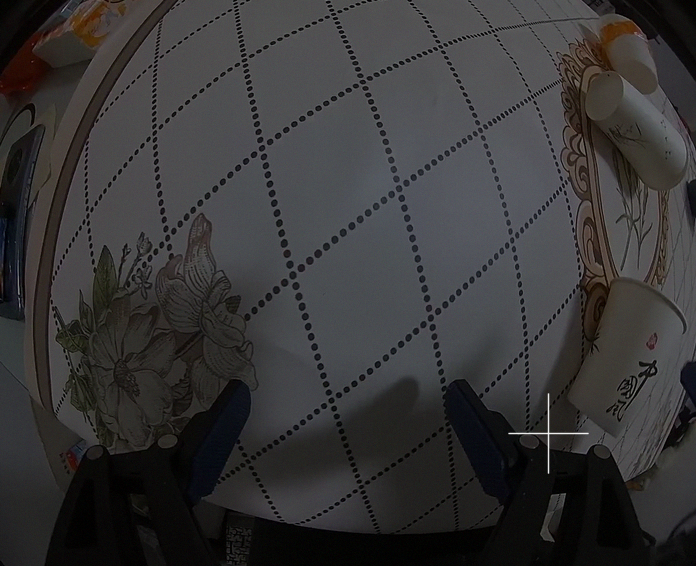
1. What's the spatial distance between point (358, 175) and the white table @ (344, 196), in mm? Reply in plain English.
The actual distance between point (358, 175) and the white table @ (344, 196) is close to 12 millimetres.
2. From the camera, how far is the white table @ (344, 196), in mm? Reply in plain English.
The z-distance from the camera to the white table @ (344, 196) is 122 millimetres.
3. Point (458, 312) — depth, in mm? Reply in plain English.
Point (458, 312) lies at roughly 130 millimetres from the camera.
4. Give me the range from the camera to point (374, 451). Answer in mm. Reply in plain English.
From the viewpoint of this photo, point (374, 451) is 131 millimetres away.
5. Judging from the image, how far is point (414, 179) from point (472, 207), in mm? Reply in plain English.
Measured in 3D, the distance from point (414, 179) to point (472, 207) is 32 millimetres.
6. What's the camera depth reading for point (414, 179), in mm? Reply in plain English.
The distance from the camera to point (414, 179) is 124 millimetres.
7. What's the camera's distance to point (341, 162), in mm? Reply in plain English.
The depth of point (341, 162) is 121 millimetres.
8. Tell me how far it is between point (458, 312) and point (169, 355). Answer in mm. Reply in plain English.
Going straight from point (458, 312) to point (169, 355) covers 145 millimetres.
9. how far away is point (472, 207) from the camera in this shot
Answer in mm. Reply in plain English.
Point (472, 207) sits 128 millimetres from the camera.
